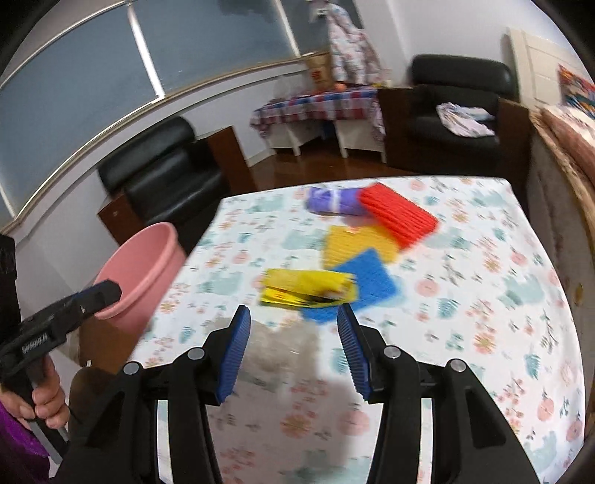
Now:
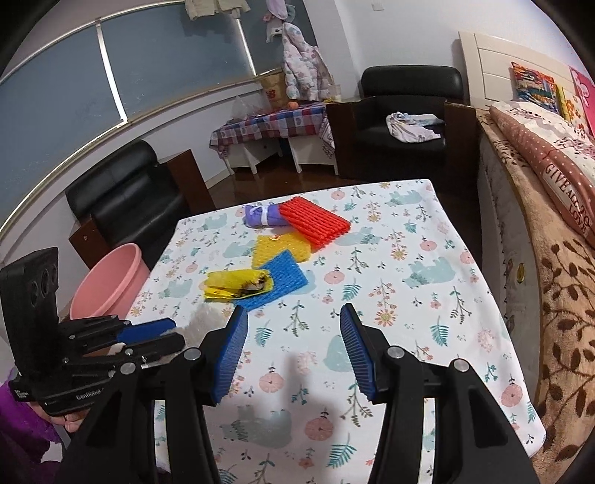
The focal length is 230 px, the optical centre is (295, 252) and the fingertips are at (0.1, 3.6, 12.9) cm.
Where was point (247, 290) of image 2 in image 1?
[323, 298]
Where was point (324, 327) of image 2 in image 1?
[420, 352]
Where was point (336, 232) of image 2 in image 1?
[426, 230]
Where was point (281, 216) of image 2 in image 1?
[360, 204]
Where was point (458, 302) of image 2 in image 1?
[547, 329]
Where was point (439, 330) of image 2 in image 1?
[531, 361]
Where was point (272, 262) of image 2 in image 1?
[354, 263]
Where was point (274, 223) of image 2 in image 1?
[346, 211]
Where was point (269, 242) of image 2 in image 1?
[345, 235]
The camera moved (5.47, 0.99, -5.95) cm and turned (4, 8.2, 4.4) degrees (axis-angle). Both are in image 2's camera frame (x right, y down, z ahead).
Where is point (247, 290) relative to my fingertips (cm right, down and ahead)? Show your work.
Same point in image 1: (323, 298)
Lens distortion: small
With the camera's turn undone = (323, 298) rotated by (-4, -8.2, -4.4) degrees = (294, 313)
Shift in x = 294 - 247 = 47 px
Pixels from centre = 294 - 295 = -1 px
Depth = (focal length · move right - pixels from centre · move ahead) / shift = (230 · 5.47 - (-1) · (-5.95)) / 47 = (1258.1 - 5.95) / 47 = 1252.15 / 47 = 26.6 cm
Right of the camera ≈ -5.7 cm
Down from the camera ≈ 4.5 cm
Offset = (right, down, depth) - fingertips = (-5.7, 4.5, 26.6) - (0.1, 3.6, 12.9) = (-5.8, 0.9, 13.7) cm
Between the fingers? no
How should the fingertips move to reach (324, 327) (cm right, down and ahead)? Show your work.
Same point in image 1: (420, 352)
Lens distortion: too large to triangulate
Depth by eye ≈ 21.6 cm
Right of the camera ≈ 2.9 cm
Down from the camera ≈ 7.3 cm
Offset = (right, down, depth) - fingertips = (2.9, 7.3, 21.6) - (0.1, 3.6, 12.9) = (2.8, 3.7, 8.7) cm
Between the fingers? no
